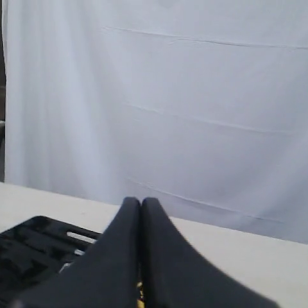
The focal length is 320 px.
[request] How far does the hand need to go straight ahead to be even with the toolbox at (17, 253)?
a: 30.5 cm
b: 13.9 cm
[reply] a
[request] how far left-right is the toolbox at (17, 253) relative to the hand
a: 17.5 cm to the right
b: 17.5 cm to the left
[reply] b
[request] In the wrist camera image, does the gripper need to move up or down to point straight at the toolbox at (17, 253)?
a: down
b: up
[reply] a
